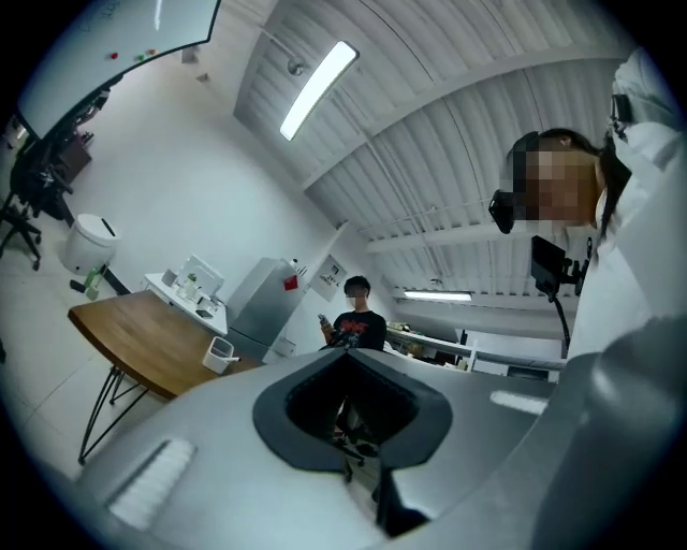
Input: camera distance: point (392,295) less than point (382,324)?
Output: no
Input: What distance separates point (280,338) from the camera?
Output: ~1.96 m
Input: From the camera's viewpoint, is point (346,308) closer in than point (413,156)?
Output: no
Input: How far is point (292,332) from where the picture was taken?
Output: ~2.09 m
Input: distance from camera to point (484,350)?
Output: ~1.99 m
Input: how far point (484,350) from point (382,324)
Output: ~2.26 m
